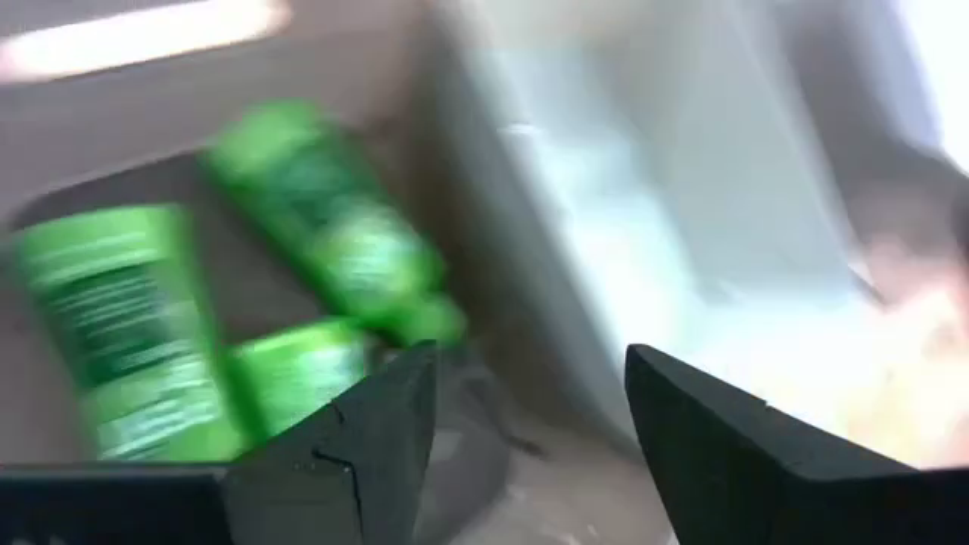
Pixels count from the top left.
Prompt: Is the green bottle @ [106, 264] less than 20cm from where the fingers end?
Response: yes

